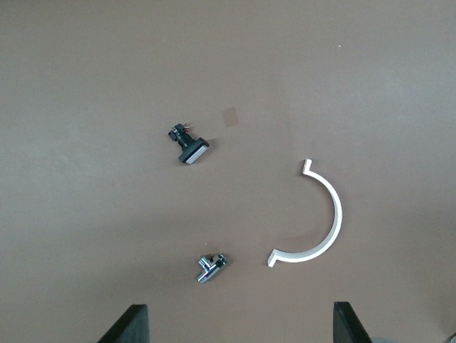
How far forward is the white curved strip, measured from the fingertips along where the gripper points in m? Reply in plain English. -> It's 0.371 m.
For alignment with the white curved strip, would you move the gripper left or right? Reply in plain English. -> The answer is right.
